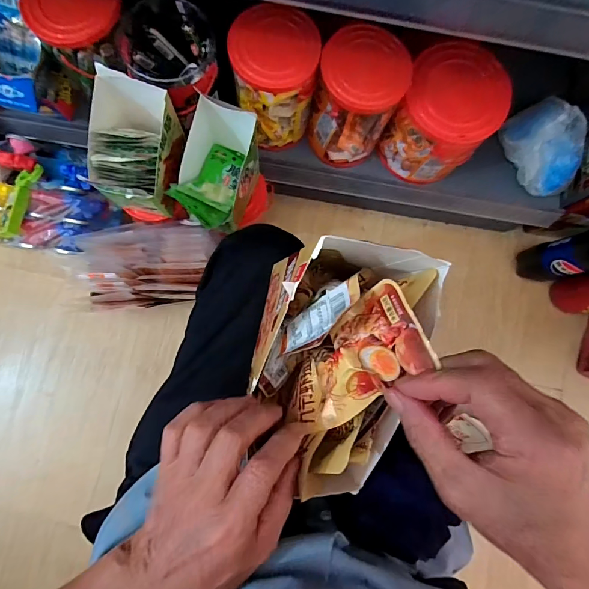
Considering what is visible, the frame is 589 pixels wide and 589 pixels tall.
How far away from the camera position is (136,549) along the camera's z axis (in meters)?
0.23

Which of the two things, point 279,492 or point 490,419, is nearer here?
point 490,419

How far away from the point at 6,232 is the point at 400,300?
67.4 cm

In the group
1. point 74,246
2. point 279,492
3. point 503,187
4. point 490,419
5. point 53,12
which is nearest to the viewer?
point 490,419

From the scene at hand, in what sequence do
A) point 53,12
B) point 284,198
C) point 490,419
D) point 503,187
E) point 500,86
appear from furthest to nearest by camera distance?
point 284,198 → point 503,187 → point 500,86 → point 53,12 → point 490,419

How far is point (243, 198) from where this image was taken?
631 mm

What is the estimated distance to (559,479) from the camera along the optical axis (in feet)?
0.55

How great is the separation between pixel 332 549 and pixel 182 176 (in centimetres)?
50.7

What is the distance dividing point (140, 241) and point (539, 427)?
66.5 cm

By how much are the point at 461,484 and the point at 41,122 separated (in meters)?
0.85

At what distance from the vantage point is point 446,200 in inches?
30.55

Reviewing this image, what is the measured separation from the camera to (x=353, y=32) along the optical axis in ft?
1.79

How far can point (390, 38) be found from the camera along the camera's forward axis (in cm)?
54.8

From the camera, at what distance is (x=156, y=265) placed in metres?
0.68

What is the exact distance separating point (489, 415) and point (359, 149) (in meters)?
0.60

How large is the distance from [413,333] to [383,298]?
0.098ft

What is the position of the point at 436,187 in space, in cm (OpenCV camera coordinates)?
(28.2, -21.4, 75.2)

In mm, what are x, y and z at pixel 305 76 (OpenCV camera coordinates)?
(16, -316, 546)

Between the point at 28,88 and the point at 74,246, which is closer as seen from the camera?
the point at 28,88

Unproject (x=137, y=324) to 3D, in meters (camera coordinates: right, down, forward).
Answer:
(-0.329, 0.064, 0.790)

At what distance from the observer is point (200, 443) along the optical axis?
224mm

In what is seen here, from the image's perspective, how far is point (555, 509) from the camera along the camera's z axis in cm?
17.3

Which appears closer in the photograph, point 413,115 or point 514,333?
point 413,115
